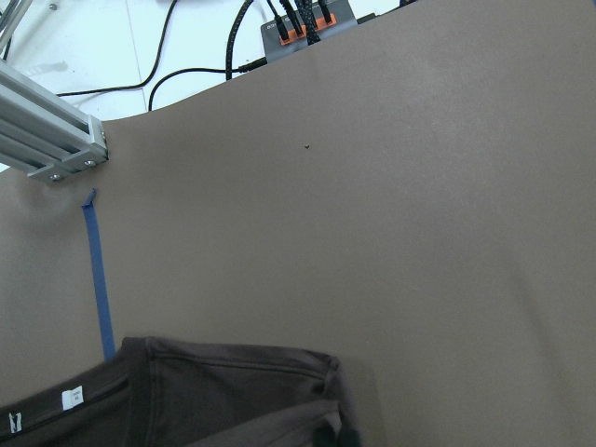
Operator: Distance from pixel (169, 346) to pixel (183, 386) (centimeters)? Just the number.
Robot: 3.0
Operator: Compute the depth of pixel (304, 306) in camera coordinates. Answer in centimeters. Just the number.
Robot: 29.1
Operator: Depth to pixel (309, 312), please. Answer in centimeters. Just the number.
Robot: 28.9
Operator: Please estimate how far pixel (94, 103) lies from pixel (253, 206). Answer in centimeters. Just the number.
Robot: 31.6
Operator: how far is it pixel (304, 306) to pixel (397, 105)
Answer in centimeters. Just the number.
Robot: 15.6
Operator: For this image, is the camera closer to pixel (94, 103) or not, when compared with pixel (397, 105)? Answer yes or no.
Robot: no
